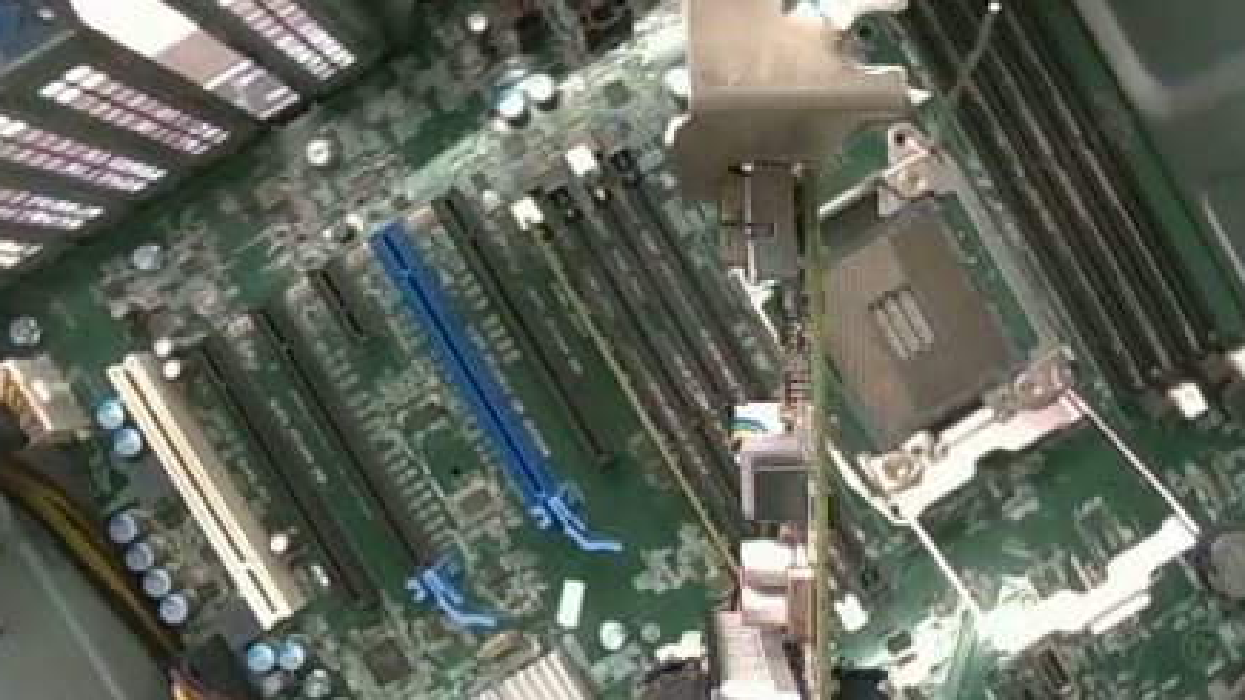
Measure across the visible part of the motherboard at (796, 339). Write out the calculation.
True size ≈ 30.7 cm
Edges: (261, 693), (1133, 117)
Size in the image = sqrt((1133 - 261)^2 + (693 - 117)^2) = 1045 px
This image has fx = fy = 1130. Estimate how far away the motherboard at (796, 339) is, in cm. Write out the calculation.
Distance = focal length * true size / size in the image = 1130 * 30.7 / 1045 = 33.2 cm
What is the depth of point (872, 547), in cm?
33.3
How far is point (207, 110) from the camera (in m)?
0.289
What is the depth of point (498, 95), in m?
0.325
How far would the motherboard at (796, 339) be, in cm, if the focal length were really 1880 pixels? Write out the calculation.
Distance = focal length * true size / size in the image = 1880 * 30.7 / 1045 = 55.2 cm
